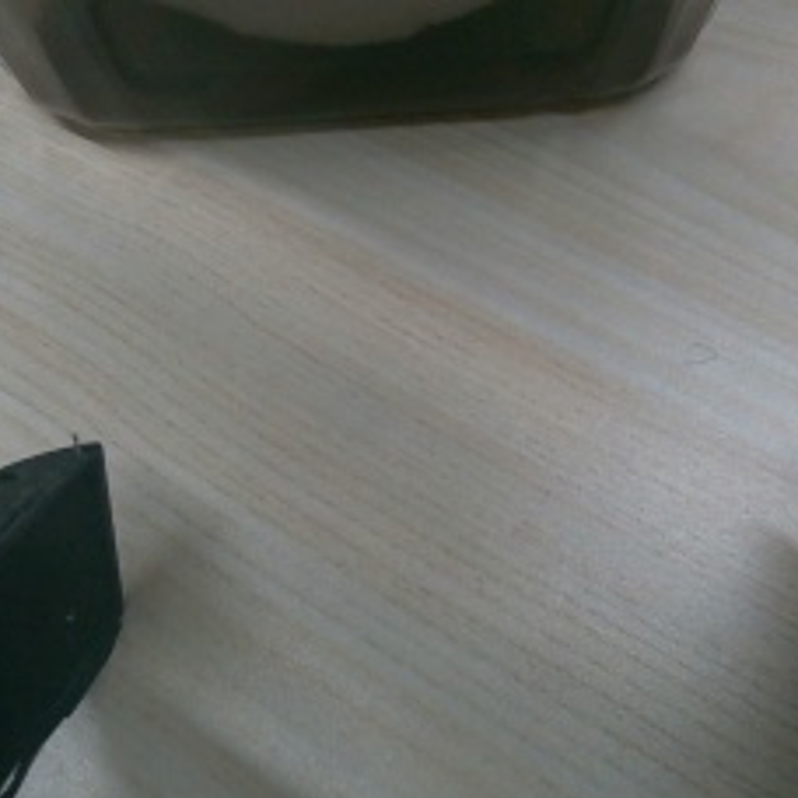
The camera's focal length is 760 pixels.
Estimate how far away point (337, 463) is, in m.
0.11
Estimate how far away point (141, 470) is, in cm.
10.6
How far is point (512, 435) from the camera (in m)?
0.11
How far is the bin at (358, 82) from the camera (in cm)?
12.7
